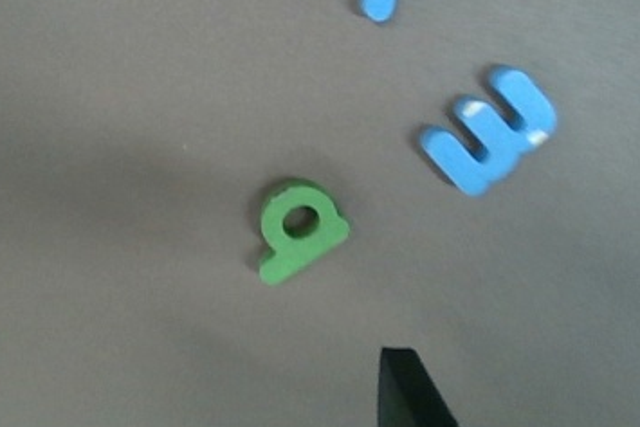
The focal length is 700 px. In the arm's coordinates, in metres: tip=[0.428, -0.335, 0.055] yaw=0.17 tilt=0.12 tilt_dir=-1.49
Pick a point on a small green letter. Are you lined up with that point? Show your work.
Small green letter: at (296, 249)
Where the gripper would land: (186, 274)
Gap right in the image ≈ 0.034 m
Gap up in the image ≈ 0.010 m
Image right, in the arm's axes = (cos(yaw), sin(yaw)) = (cos(0.17), sin(0.17)) = (0.986, 0.169)
Image up, in the arm's axes = (-sin(yaw), cos(yaw)) = (-0.169, 0.986)
Move = gap right × image right + gap up × image up = 0.034 × (0.986, 0.169) + 0.010 × (-0.169, 0.986) = (0.032, 0.016) m
Target = tip + move = (0.428, -0.335) + (0.032, 0.016) = (0.460, -0.319) m
Distance to move = √(0.032² + 0.016²) = 0.036 m
Lined up (within 0.02 m)? 0.036 ≥ 0.02, so no
